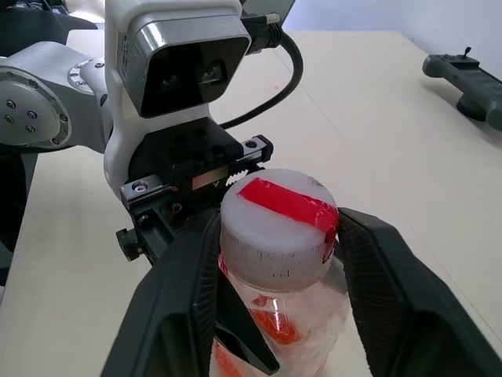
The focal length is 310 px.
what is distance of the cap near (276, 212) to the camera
About 10 centimeters
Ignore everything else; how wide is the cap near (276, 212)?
About 3 centimeters
